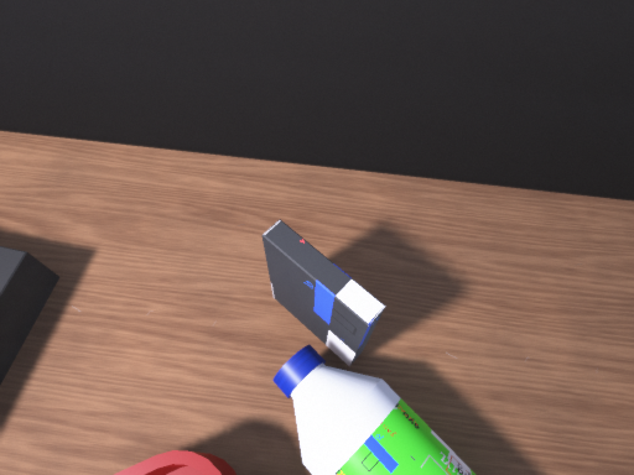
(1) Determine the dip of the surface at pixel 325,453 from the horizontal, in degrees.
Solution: 41
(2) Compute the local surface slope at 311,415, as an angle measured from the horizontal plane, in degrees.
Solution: 47
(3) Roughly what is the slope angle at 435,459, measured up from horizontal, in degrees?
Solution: 33
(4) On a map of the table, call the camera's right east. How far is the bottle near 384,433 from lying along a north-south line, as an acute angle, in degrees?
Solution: 46
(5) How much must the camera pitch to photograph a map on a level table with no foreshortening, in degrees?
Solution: 28
